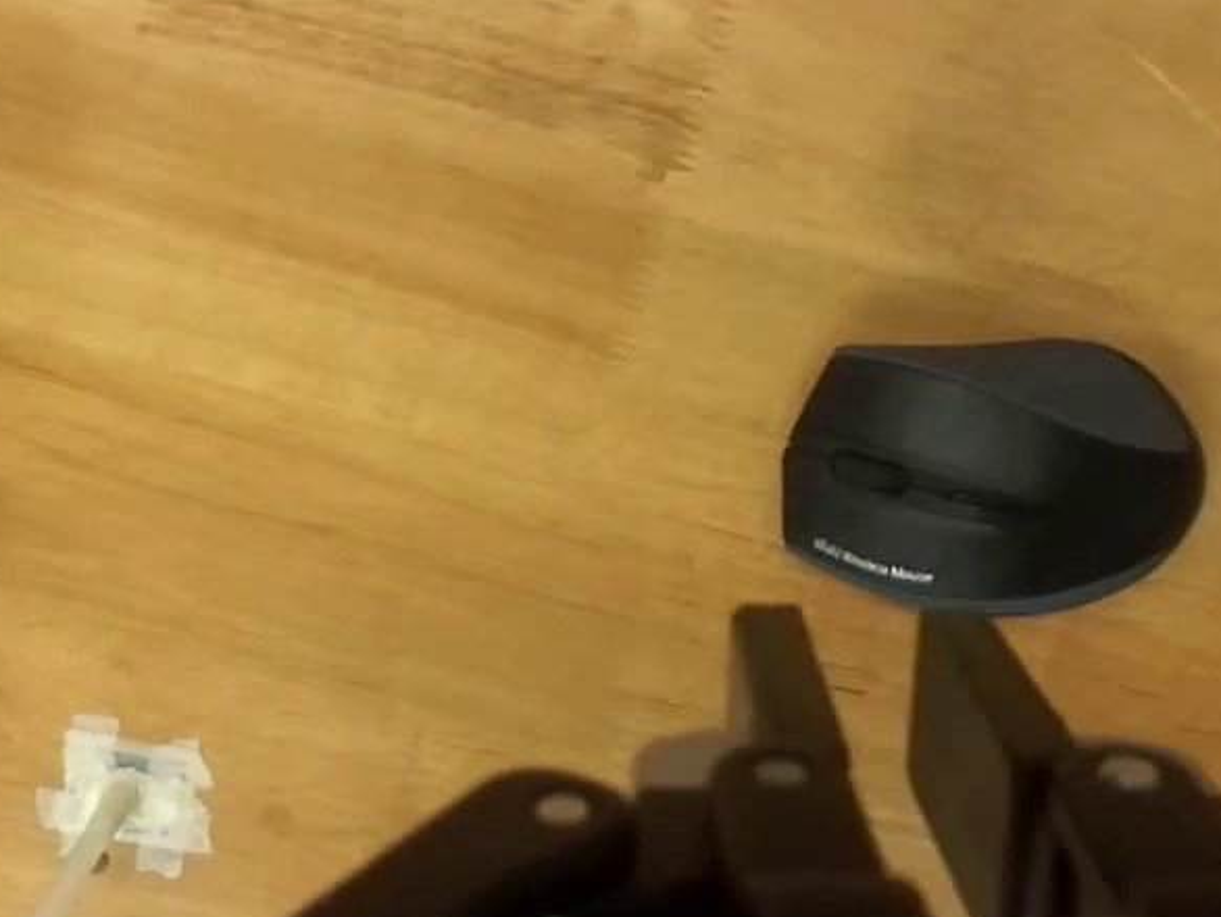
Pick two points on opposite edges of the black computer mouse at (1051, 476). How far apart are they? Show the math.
Actual span ≈ 9.9 cm
Endpoints: (784, 487), (1207, 471)
Apparent span = √((1207 - 784)² + (487 - 471)²) = 423 px
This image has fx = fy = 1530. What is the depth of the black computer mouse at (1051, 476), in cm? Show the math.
Distance = focal length × actual span / apparent span = 1530 × 9.9 / 423 = 35.8 cm
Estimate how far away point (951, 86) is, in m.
0.370
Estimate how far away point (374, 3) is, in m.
0.370
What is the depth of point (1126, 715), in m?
0.415
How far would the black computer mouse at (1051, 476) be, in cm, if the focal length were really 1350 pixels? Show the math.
Distance = focal length × actual span / apparent span = 1350 × 9.9 / 423 = 31.6 cm
